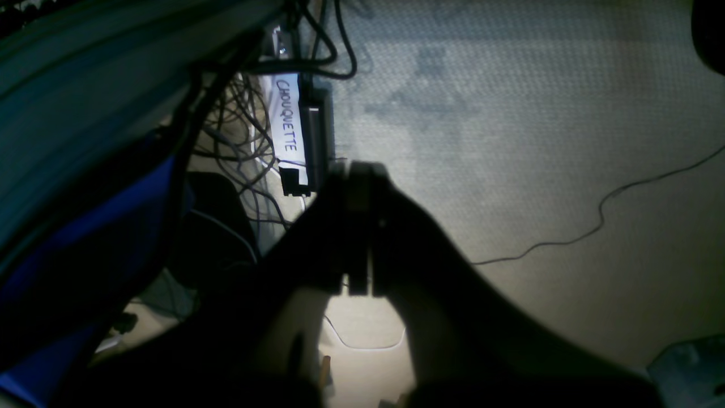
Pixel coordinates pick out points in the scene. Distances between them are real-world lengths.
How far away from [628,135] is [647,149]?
0.04 meters

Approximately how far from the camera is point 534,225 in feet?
1.49

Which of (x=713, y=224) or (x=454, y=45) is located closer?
(x=454, y=45)

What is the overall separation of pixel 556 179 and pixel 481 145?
0.388 feet

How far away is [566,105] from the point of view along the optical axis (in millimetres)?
352

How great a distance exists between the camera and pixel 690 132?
365 millimetres

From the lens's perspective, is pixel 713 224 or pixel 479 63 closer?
pixel 479 63

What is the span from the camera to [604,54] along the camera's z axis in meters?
0.32

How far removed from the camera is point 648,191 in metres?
0.41

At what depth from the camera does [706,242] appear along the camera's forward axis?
452 mm

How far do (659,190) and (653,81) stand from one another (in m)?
0.15

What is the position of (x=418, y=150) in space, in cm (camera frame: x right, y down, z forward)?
(7.2, -6.9, 39.3)

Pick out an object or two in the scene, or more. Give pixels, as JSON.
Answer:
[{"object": "box", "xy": [286, 114]}]

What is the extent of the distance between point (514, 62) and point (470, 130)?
8.3 centimetres

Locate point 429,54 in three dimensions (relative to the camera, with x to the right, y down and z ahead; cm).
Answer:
(7.1, -15.9, 32.8)

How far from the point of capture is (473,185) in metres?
0.42

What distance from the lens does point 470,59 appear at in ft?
1.08
